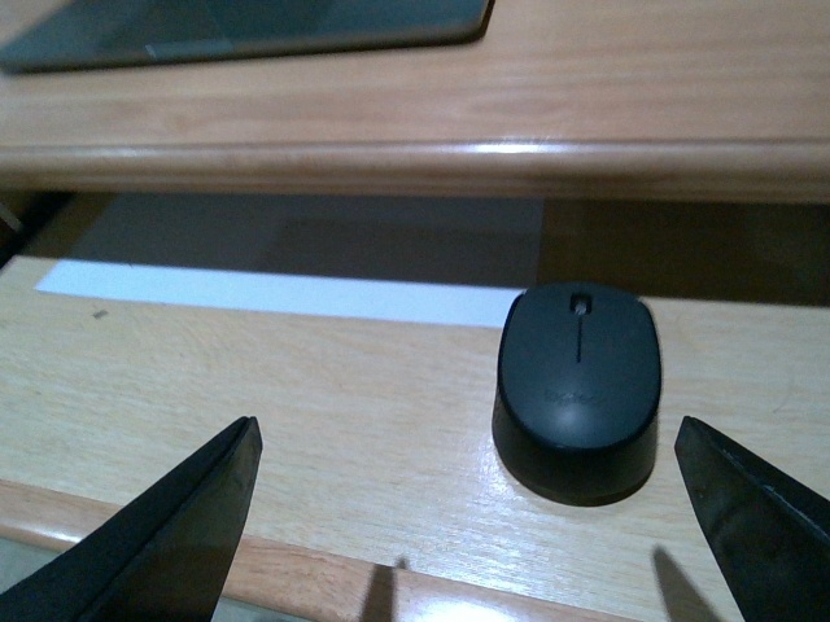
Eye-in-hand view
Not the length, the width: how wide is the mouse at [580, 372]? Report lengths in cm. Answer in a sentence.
That'd be about 5.4 cm.
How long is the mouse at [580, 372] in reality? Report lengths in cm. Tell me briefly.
8.5 cm, roughly.
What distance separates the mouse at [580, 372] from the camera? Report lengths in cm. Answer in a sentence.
It's about 18.0 cm away.
